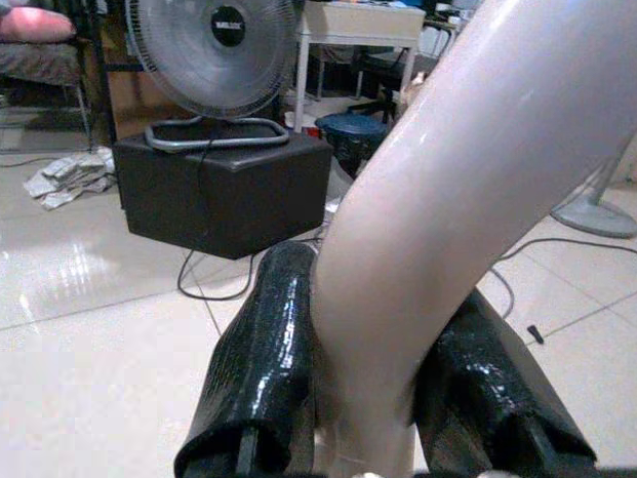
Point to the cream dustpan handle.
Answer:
(475, 164)

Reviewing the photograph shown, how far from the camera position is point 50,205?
4.082 feet

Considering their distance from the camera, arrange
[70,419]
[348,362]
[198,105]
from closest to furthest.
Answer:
[348,362] < [70,419] < [198,105]

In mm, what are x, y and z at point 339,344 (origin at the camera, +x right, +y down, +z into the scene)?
(3, 16, 63)

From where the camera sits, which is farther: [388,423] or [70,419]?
[70,419]

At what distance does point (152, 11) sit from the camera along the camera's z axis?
0.87m

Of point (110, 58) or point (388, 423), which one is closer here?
point (388, 423)

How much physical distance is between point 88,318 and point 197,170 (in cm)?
41.0

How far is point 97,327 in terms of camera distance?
2.937 ft

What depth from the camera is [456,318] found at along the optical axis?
0.06 m

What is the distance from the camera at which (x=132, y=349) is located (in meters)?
0.86

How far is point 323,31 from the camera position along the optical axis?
1249mm

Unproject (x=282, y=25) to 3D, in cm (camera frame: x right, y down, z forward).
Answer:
(-8.9, -53.1, 101.4)

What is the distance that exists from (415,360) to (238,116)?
1075mm

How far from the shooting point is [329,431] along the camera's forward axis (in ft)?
0.24

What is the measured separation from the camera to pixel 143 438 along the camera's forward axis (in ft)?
2.35

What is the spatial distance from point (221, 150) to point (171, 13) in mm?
312

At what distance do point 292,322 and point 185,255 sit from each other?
1.11 meters
